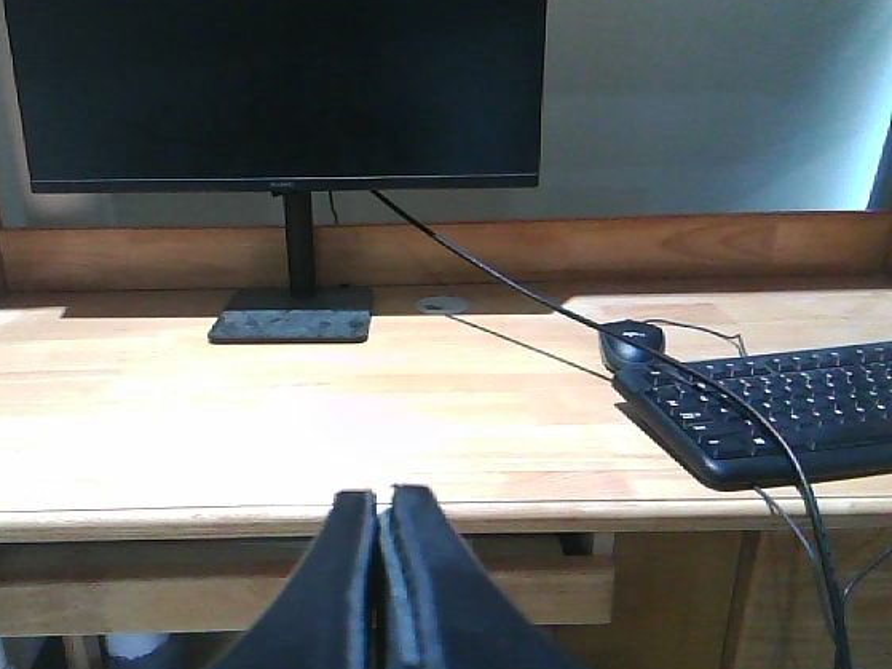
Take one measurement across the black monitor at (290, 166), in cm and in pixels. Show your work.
Actual size: about 53.1 cm
Edges: (29, 166), (538, 166)
Apparent size = 538 - 29 = 509 px
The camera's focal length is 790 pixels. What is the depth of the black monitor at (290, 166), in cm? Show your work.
Depth = focal length * actual size / apparent size = 790 * 53.1 / 509 = 82.4 cm
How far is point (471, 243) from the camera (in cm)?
102.5
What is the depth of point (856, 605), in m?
0.586
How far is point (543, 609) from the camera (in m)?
0.592
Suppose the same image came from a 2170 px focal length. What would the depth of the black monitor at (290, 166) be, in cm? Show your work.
Depth = focal length * actual size / apparent size = 2170 * 53.1 / 509 = 226.4 cm
